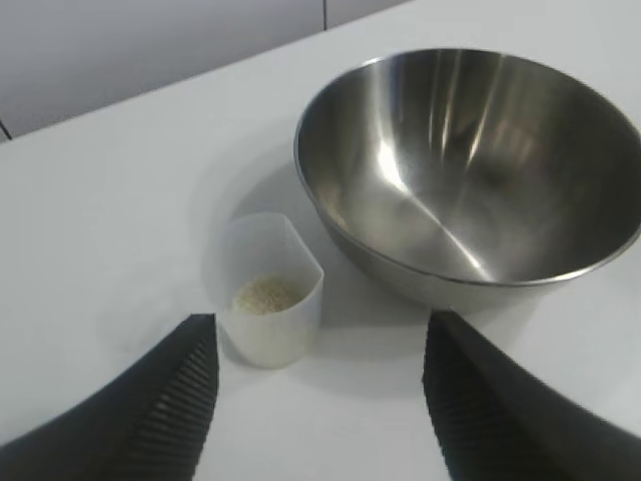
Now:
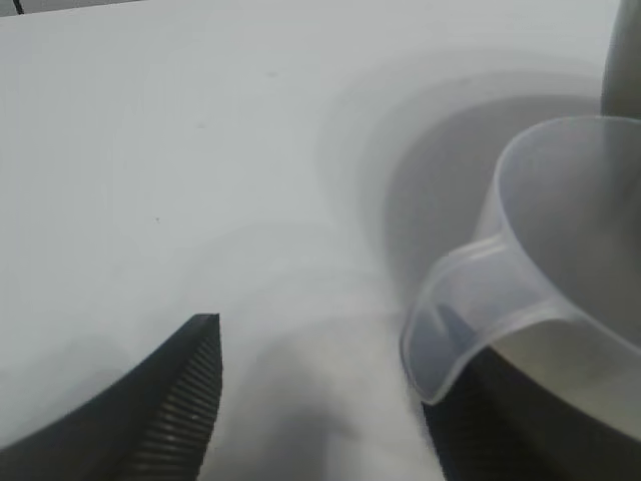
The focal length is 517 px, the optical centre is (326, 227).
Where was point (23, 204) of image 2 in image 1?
[42, 269]
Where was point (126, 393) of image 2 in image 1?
on the gripper
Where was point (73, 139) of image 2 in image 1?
[62, 224]
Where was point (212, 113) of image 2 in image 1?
[141, 192]
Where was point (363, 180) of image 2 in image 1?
[227, 224]
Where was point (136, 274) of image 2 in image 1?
[106, 298]
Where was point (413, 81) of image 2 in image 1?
[265, 146]
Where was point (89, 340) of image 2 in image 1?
[87, 334]
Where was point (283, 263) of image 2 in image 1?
[181, 280]
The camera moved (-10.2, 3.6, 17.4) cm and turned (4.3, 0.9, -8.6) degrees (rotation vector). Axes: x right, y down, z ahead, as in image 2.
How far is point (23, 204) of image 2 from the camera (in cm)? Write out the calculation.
In image 1: (42, 269)
Lens distortion: small
Without the rotation = (42, 269) rotated by (-4.3, -0.9, 8.6) degrees = (24, 264)
Parallax in y = 264 - 204 = 60 px
Pixels from centre = 264 - 227 = 37 px
Depth = (focal length * move down - pixels from centre * move ahead) / parallax = (517 * 3.6 - 37 * 17.4) / 60 = (1861.2 - 643.8) / 60 = 1217.4 / 60 = 20.3 cm
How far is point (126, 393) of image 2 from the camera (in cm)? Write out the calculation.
In image 1: it moves with the camera, so can't triangulate
Estimated depth ≈ 8.4 cm
